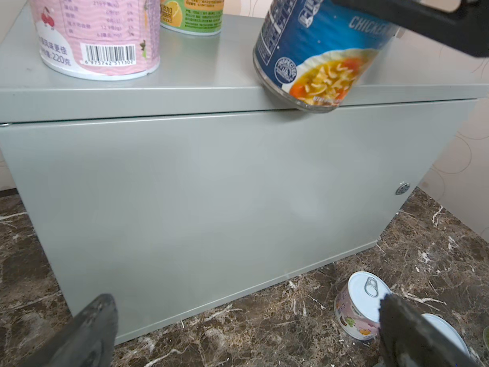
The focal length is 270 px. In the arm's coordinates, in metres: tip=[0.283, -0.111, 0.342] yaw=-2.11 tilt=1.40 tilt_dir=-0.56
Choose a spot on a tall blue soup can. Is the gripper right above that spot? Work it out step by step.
Tall blue soup can: pixel (317, 41)
Where the gripper would land: below the image
Error right in the image: about 0.034 m
Error up in the image: about 0.124 m
Image right, in the arm's axes = (cos(yaw), sin(yaw)) = (cos(-2.11), sin(-2.11)) = (-0.513, -0.858)
Image up, in the arm's axes = (-sin(yaw), cos(yaw)) = (0.858, -0.513)
Move = error right * image right + error up * image up = 0.034 * (-0.513, -0.858) + 0.124 * (0.858, -0.513) = (0.089, -0.093) m
Target = tip + move = (0.283, -0.111) + (0.089, -0.093) = (0.372, -0.204) m
Length of the move = sqrt(0.089^2 + (-0.093)^2) = 0.129 m
Lined up (within 0.02 m)? 0.129 >= 0.02, so no
